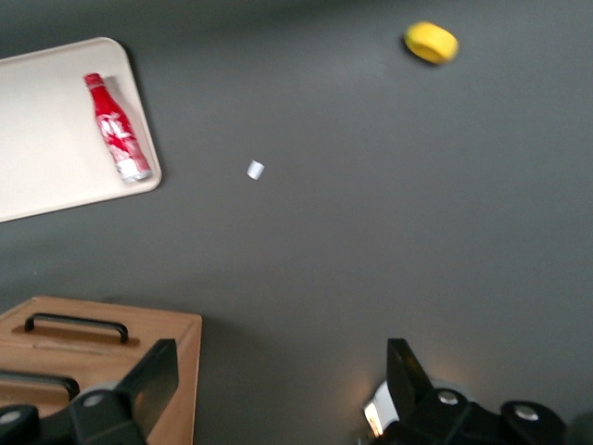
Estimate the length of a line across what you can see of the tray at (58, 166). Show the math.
True size ≈ 27.4 cm
Opposite edges: (50, 49), (82, 204)
Apparent size = √((82 − 50)² + (204 − 49)²) = 158 px
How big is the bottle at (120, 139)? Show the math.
True size ≈ 19.3 cm
Opposite edges: (90, 73), (138, 179)
Apparent size = √((138 − 90)² + (179 − 73)²) = 116 px
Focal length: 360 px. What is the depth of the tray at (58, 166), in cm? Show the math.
Distance = focal length × true size ÷ apparent size = 360 × 27.4 ÷ 158 = 62.4 cm
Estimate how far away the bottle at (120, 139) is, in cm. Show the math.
Distance = focal length × true size ÷ apparent size = 360 × 19.3 ÷ 116 = 59.9 cm
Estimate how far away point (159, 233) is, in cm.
68.8
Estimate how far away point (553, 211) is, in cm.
69.2
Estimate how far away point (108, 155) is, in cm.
65.9
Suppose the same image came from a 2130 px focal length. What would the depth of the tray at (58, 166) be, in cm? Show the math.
Distance = focal length × true size ÷ apparent size = 2130 × 27.4 ÷ 158 = 369.4 cm
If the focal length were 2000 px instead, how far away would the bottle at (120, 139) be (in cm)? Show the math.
Distance = focal length × true size ÷ apparent size = 2000 × 19.3 ÷ 116 = 332.8 cm
